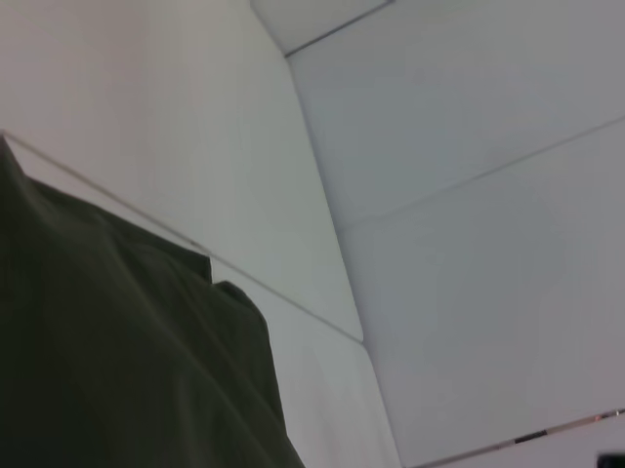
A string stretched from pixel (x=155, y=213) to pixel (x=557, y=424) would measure 580 mm.
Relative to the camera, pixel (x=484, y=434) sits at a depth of 784 mm.
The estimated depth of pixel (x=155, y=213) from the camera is 460 mm.
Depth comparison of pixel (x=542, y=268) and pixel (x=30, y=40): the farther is pixel (x=542, y=268).
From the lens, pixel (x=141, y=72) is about 528 mm away.
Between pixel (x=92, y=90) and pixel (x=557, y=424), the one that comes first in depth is pixel (x=92, y=90).
